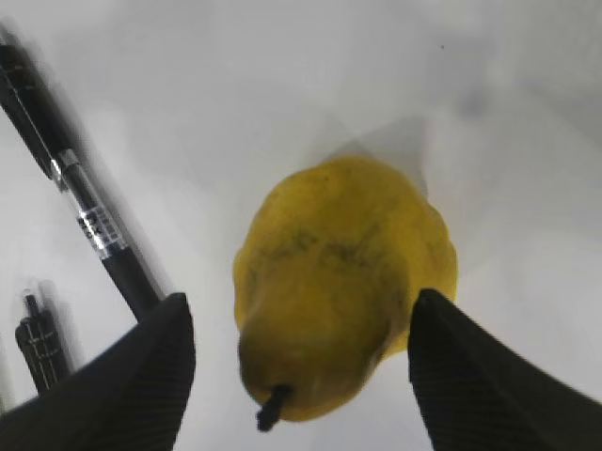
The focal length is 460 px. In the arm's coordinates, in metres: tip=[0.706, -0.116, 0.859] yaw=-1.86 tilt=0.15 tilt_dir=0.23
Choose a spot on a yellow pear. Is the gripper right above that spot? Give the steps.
Yellow pear: pixel (343, 272)
Where the gripper would land: (298, 304)
Error right in the picture ≈ 0.011 m
Error up in the picture ≈ 0.009 m
Picture right, in the arm's axes = (cos(yaw), sin(yaw)) = (cos(-1.86), sin(-1.86)) = (-0.285, -0.958)
Picture up, in the arm's axes = (-sin(yaw), cos(yaw)) = (0.958, -0.285)
Move = error right · picture right + error up · picture up = 0.011 · (-0.285, -0.958) + 0.009 · (0.958, -0.285) = (0.005, -0.013) m
New position = tip + move = (0.706, -0.116) + (0.005, -0.013) = (0.711, -0.129) m
Length of the move = √(0.005² + (-0.013)²) = 0.014 m
Lined up (within 0.02 m)? 0.014 < 0.02, so yes
